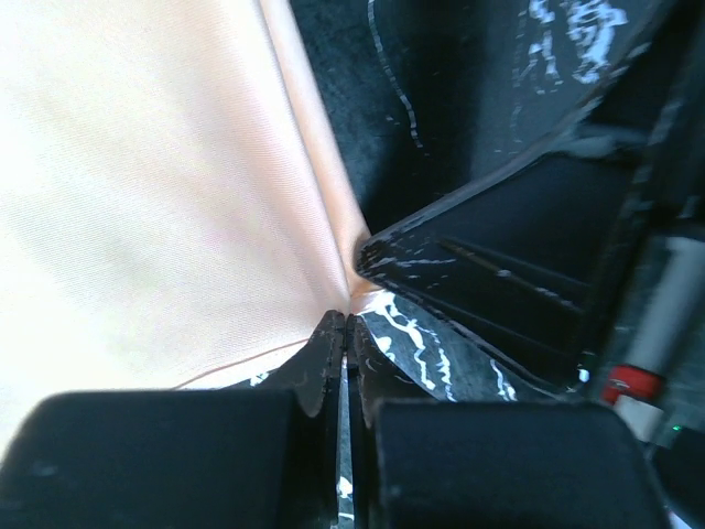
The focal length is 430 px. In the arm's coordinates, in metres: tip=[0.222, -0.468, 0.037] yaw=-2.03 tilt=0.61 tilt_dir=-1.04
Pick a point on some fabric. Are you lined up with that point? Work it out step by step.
Fabric: at (182, 225)
Spot straight below the gripper: (337, 310)
Error right in the image ≈ -0.050 m
Error up in the image ≈ 0.036 m
Image right, in the arm's axes = (cos(yaw), sin(yaw)) = (cos(-2.03), sin(-2.03)) = (-0.443, -0.896)
Image up, in the arm's axes = (-sin(yaw), cos(yaw)) = (0.896, -0.443)
Move = error right × image right + error up × image up = -0.050 × (-0.443, -0.896) + 0.036 × (0.896, -0.443) = (0.054, 0.029) m
Target = tip + move = (0.222, -0.468) + (0.054, 0.029) = (0.276, -0.439) m
Length of the move = √(0.054² + 0.029²) = 0.061 m
Lined up (within 0.02 m)? 0.061 ≥ 0.02, so no
